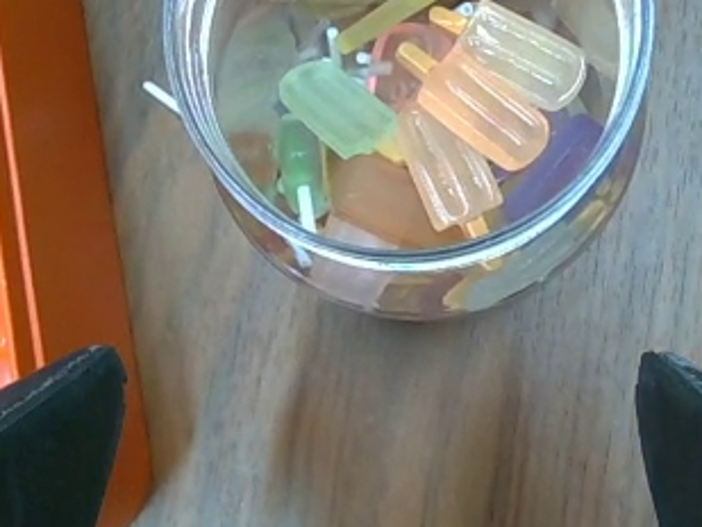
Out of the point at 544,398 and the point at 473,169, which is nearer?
the point at 473,169

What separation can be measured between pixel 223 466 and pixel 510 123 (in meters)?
0.120

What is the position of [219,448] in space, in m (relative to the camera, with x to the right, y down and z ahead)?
(-0.034, 0.048, 0.236)

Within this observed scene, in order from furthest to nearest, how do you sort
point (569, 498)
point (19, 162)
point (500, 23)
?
point (569, 498) → point (19, 162) → point (500, 23)

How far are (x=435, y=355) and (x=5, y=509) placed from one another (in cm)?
13.6

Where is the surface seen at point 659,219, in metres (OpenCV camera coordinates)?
(0.081, -0.012, 0.226)

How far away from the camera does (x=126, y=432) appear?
223 millimetres

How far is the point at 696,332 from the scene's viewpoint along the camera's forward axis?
0.223 metres

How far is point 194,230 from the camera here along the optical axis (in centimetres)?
24.2

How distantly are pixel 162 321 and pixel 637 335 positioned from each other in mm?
125

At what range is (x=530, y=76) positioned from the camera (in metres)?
0.175

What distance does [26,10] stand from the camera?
212 millimetres

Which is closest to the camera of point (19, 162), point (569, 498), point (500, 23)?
point (500, 23)

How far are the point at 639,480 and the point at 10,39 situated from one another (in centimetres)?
18.4

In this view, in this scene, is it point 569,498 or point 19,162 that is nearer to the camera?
point 19,162

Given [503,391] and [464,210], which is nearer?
[464,210]

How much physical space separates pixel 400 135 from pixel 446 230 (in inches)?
0.84

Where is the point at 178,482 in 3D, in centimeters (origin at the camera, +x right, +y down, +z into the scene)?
(-4.4, 5.7, 23.7)

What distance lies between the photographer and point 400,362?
0.761ft

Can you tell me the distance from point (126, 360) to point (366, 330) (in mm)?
62

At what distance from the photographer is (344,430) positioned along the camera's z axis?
23.3cm

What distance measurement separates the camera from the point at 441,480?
8.99 inches

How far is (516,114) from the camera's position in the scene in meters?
0.176
